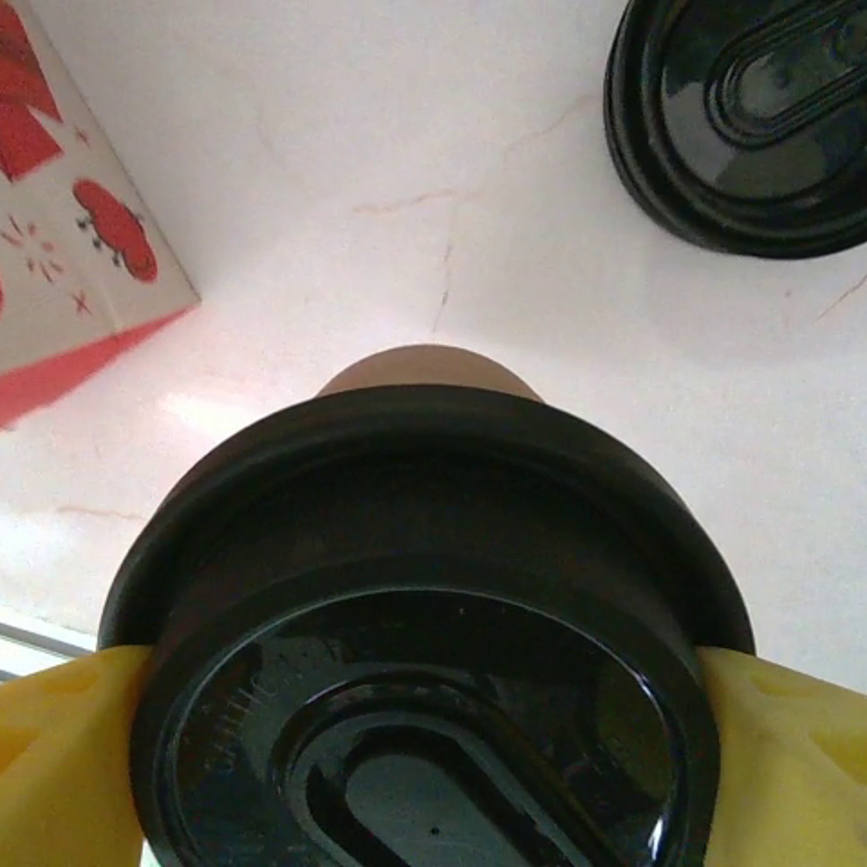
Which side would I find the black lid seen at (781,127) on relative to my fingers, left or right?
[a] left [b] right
[b]
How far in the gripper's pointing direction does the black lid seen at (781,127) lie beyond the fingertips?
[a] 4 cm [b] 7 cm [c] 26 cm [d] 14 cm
[d]
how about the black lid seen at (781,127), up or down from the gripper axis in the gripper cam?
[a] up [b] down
[a]
